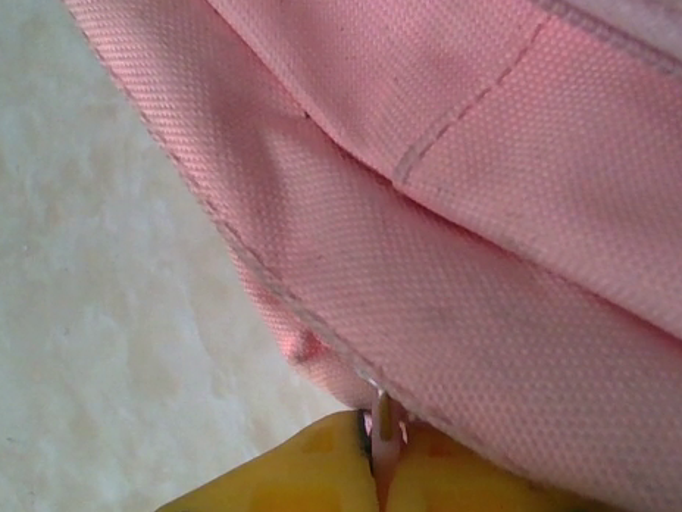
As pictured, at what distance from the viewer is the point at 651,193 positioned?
0.219 feet

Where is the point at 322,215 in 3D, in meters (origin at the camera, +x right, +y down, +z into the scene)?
(-0.002, -0.005, 0.074)

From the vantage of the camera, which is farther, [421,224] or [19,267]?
[19,267]

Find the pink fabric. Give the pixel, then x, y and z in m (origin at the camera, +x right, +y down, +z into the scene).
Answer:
[575, 166], at (0.029, -0.011, 0.070)

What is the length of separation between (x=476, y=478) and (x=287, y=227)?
3.9cm

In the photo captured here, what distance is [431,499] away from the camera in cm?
6.8

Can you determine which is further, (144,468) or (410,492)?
(144,468)

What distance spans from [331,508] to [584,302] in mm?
38

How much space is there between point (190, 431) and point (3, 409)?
93 mm

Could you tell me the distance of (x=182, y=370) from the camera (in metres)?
0.179

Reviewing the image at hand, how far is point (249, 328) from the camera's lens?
0.167 m

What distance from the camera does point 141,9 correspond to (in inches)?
3.20

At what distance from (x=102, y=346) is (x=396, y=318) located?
0.521ft

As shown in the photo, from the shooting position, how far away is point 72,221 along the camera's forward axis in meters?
0.206

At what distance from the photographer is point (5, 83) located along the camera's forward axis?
0.229 meters

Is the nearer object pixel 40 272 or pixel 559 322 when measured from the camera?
pixel 559 322

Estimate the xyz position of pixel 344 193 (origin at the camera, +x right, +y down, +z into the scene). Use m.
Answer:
(0.001, -0.008, 0.075)

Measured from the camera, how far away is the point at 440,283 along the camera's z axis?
6.7 centimetres
